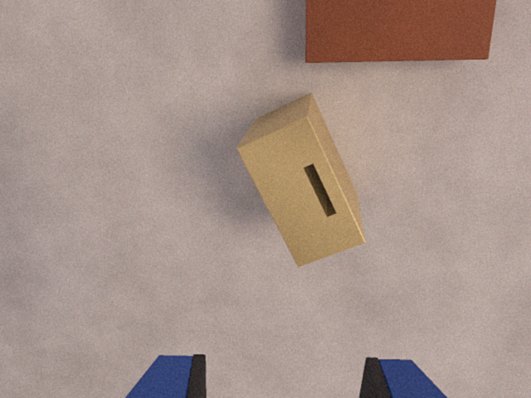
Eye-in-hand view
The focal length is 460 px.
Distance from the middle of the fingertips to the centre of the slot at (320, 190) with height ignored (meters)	0.010
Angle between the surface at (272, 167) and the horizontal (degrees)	0
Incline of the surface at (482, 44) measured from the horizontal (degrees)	0
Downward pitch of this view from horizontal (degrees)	67
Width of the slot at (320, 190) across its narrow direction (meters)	0.005
